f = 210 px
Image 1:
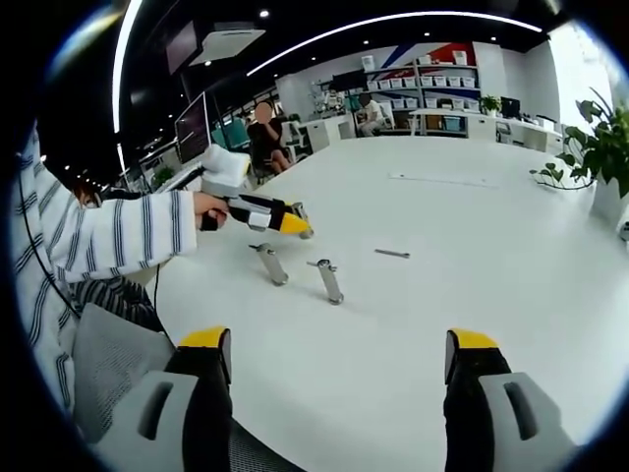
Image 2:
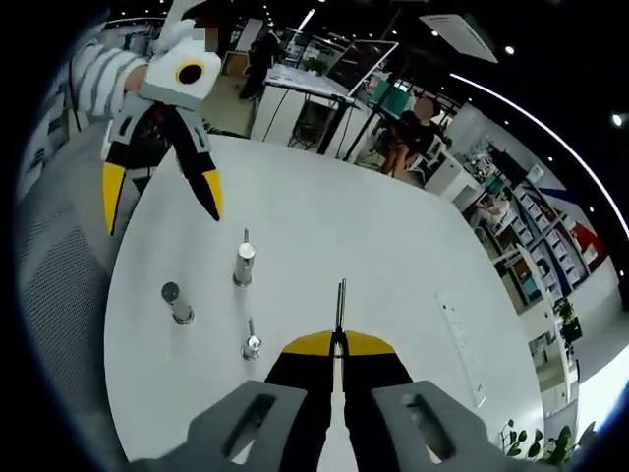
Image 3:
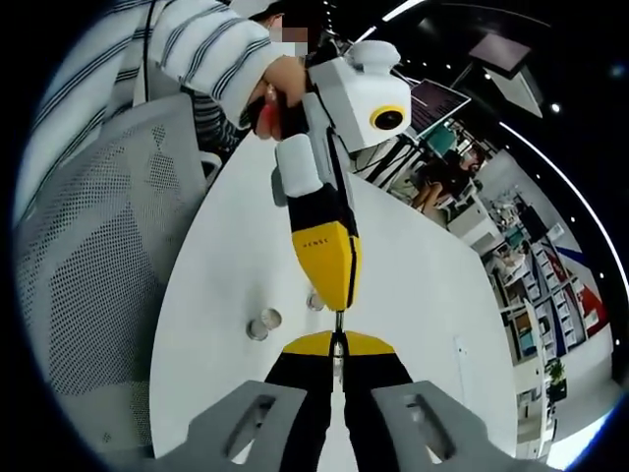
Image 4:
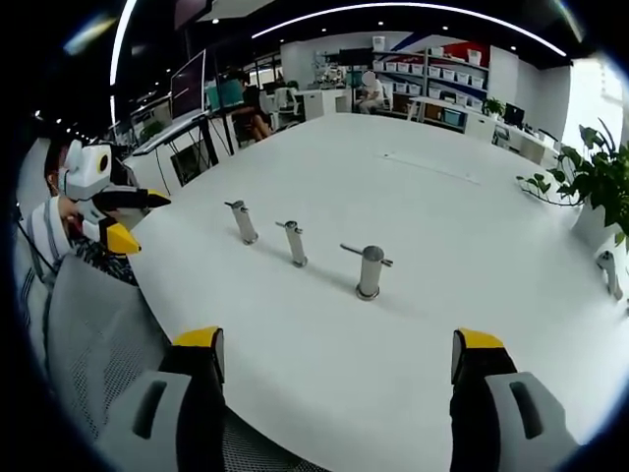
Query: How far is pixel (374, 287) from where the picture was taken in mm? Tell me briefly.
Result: Roughly 207 mm from the viewpoint.
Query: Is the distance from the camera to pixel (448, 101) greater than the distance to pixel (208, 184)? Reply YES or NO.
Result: YES
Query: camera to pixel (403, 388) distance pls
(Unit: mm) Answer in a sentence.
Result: Its depth is about 143 mm.
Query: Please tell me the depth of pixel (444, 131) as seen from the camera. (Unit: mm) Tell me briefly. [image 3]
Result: 1426 mm or so.
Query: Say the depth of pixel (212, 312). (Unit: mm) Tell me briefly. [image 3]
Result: Estimated at 196 mm.
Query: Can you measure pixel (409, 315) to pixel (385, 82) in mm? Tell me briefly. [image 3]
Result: About 374 mm, straight-line.
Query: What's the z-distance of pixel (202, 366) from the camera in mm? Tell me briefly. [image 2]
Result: 158 mm, roughly.
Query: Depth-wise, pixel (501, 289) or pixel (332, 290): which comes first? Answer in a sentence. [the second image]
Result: That's pixel (332, 290).
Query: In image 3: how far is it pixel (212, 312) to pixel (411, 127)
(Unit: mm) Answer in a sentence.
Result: The distance is about 701 mm.
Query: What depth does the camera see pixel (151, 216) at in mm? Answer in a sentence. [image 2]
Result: I'd estimate 227 mm.
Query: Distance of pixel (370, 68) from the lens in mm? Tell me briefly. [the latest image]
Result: Looks like 3947 mm.
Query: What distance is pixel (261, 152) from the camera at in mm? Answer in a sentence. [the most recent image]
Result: The depth is 586 mm.
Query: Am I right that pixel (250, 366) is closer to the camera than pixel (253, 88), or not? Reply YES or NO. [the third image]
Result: NO
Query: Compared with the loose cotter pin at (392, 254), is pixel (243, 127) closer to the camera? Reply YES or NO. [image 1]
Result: NO
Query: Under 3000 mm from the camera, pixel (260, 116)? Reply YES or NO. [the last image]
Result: YES
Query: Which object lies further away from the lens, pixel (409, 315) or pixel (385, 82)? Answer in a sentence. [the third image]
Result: Pixel (409, 315) is farther.
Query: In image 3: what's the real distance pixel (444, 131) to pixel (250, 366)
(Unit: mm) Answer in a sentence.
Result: That's roughly 1987 mm.
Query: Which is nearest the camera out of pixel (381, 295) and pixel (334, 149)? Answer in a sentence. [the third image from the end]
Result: Pixel (381, 295) is in front.
